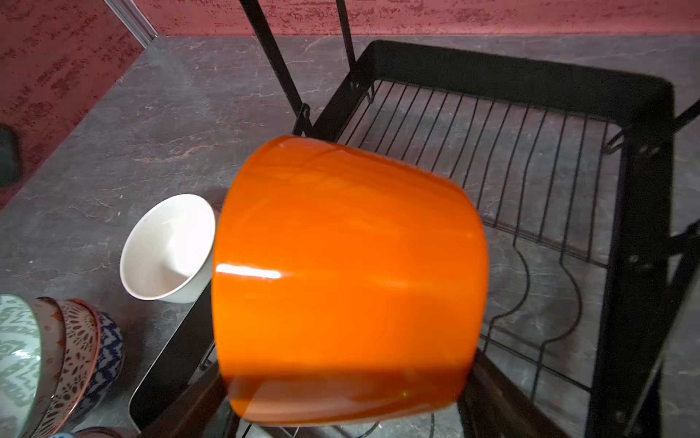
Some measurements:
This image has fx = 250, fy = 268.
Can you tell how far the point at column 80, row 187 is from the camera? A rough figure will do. 41 cm
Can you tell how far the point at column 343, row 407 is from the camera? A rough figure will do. 8 cm
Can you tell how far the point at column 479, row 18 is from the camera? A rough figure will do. 38 cm
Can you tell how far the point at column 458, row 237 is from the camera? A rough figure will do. 7 cm
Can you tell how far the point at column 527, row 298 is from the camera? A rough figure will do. 22 cm
